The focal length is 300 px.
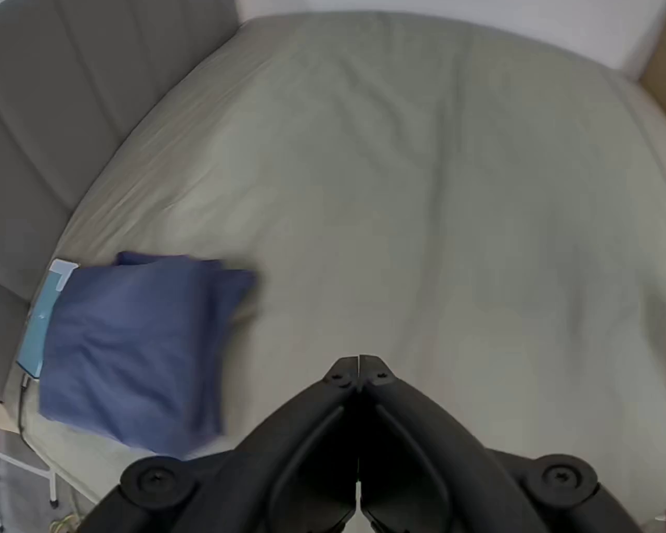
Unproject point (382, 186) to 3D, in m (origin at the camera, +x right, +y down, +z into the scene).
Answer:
(0.054, -0.087, 0.313)

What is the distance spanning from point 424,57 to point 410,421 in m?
0.619

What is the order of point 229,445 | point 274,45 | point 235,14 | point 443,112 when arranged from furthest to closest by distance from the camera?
1. point 235,14
2. point 274,45
3. point 443,112
4. point 229,445

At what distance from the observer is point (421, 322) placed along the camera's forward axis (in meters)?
0.245

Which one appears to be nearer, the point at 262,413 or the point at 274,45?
the point at 262,413

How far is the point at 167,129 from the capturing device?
1.298 ft

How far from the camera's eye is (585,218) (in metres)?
0.281

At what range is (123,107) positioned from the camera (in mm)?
400

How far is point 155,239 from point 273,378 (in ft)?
0.675

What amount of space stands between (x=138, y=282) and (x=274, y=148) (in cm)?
22.9

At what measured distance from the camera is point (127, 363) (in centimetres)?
19.8

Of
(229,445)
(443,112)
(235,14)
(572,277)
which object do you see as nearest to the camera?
(229,445)

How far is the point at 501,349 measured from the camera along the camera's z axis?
0.228 meters

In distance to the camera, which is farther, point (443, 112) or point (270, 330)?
point (443, 112)

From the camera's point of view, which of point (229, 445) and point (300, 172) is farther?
point (300, 172)

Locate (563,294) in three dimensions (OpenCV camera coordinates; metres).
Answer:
(0.235, 0.035, 0.242)

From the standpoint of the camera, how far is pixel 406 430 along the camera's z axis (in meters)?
0.067

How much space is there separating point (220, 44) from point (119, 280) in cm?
66.4

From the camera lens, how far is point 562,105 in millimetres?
397

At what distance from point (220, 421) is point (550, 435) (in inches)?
11.05

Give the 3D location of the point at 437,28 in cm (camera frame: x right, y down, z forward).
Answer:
(25.9, -60.4, 55.6)

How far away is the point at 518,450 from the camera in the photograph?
187mm

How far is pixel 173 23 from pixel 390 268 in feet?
2.205
